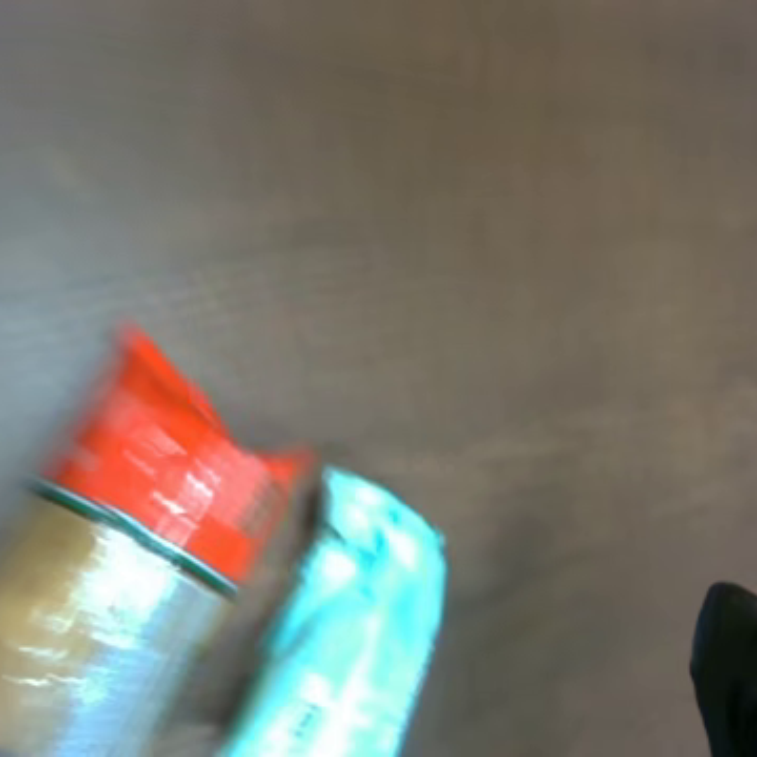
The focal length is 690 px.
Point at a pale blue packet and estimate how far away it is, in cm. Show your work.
Position in the image: (348, 644)
Opposite edges: (279, 611), (425, 664)
Size in pixels = sqrt((425 - 279)^2 + (664 - 611)^2) = 155 px
Real size: about 6.7 cm
Depth = focal length * real size / size in pixels = 690 * 6.7 / 155 = 29.8 cm
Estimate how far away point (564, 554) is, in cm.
37.5
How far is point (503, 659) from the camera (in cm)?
34.3
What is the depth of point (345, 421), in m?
0.322
